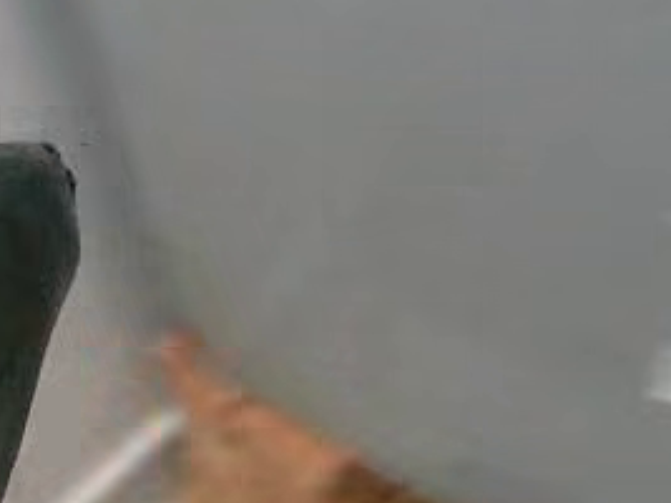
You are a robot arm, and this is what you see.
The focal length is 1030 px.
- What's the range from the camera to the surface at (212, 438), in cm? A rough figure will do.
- Roughly 84 cm.
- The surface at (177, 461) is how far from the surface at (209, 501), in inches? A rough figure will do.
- Roughly 2 in.
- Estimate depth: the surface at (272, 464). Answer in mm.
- Roughly 783 mm.
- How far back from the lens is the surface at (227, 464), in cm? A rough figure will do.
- Roughly 84 cm.
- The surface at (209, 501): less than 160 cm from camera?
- Yes.
